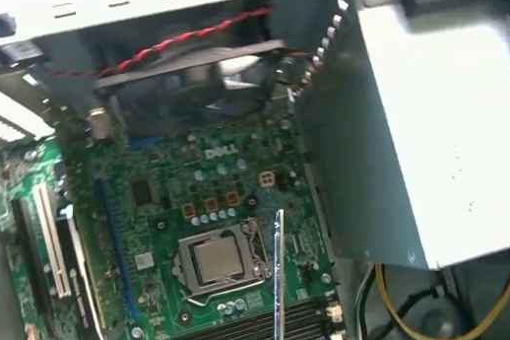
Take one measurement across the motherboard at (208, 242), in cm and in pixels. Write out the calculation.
Real size ≈ 24.6 cm
Edges: (16, 294), (317, 214)
Size in the image = √((317 − 16)² + (294 − 214)²) = 311 px
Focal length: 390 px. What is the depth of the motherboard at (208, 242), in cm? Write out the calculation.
Distance from the camera = focal length × real size ÷ size in the image = 390 × 24.6 ÷ 311 = 30.8 cm
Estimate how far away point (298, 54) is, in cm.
24.5
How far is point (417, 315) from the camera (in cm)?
34.1
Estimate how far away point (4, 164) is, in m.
0.30
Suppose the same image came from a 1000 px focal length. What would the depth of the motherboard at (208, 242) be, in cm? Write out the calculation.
Distance from the camera = focal length × real size ÷ size in the image = 1000 × 24.6 ÷ 311 = 79.1 cm
